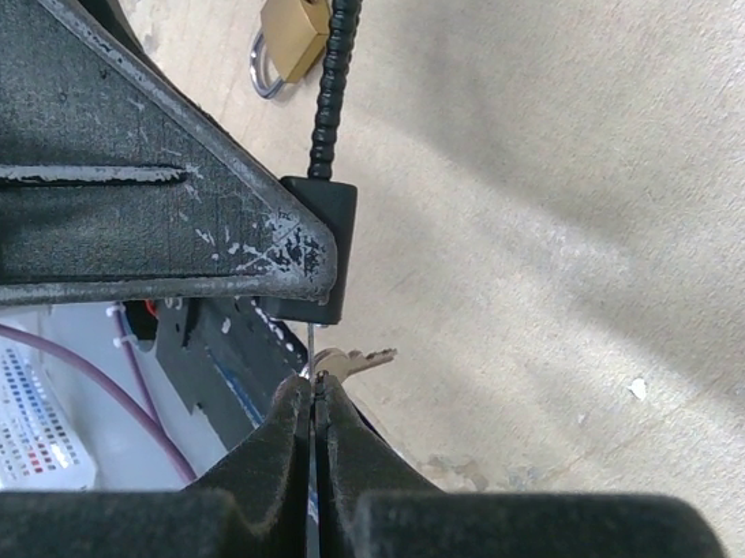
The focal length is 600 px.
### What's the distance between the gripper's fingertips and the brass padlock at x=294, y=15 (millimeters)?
166mm

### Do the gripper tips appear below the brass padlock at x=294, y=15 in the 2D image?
yes

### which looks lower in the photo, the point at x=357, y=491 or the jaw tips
the point at x=357, y=491

